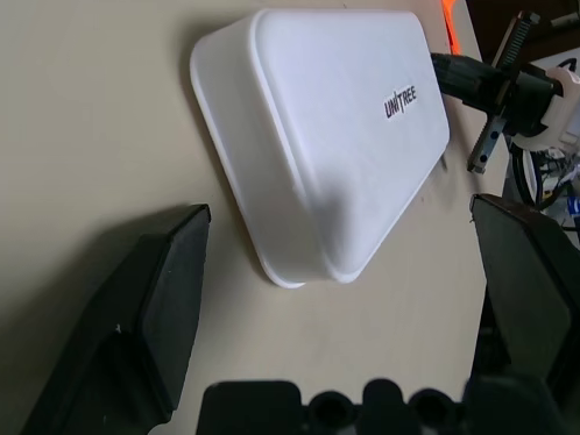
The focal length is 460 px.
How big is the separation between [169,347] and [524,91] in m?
0.333

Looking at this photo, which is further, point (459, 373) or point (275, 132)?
point (459, 373)

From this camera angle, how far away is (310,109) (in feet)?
0.454

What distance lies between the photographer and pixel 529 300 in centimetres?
9.1

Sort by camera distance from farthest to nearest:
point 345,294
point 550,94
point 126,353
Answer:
1. point 550,94
2. point 345,294
3. point 126,353

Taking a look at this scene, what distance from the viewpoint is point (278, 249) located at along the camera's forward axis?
0.146 m

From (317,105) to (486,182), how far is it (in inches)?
17.05

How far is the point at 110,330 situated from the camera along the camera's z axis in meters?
0.077

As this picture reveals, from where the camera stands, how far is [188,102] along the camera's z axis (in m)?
0.133

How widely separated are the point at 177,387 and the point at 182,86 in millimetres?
81

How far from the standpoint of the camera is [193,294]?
11.2 centimetres

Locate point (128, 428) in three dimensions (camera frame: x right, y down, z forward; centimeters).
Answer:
(-2.8, 3.6, 8.2)

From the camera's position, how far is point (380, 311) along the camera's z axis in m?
0.227

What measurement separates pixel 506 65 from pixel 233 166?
30.8 centimetres

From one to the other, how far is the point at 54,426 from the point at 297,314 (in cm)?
10.9

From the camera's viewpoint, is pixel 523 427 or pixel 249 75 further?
pixel 249 75

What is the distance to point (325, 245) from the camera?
0.455 ft

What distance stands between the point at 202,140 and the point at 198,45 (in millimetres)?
27

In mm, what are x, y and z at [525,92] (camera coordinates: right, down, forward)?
(175, -93, 332)

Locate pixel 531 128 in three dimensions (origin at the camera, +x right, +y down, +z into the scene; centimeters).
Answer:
(18.3, -6.8, 34.0)

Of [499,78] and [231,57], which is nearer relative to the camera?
[231,57]

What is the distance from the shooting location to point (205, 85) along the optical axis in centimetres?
13.3

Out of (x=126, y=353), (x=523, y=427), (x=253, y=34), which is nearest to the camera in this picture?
(x=523, y=427)
